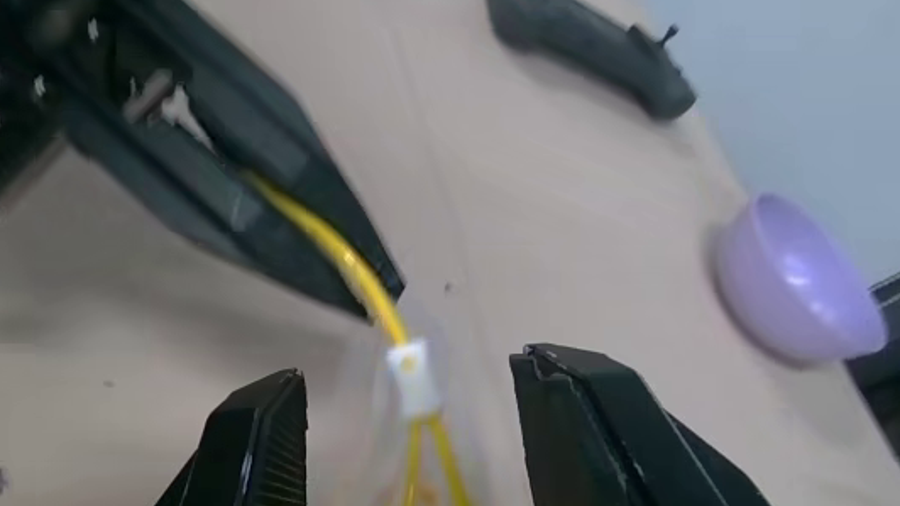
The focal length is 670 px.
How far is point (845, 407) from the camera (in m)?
0.512
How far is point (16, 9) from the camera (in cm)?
11.7
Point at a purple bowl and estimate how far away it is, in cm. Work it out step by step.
Position in the image: (801, 280)
Opposite edges: (732, 219), (846, 357)
Apparent size = √((846 − 732)² + (357 − 219)²) = 179 px
Physical size ≈ 11.8 cm
Depth = focal length × physical size / apparent size = 670 × 11.8 / 179 = 44.2 cm
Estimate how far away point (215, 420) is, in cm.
7.8
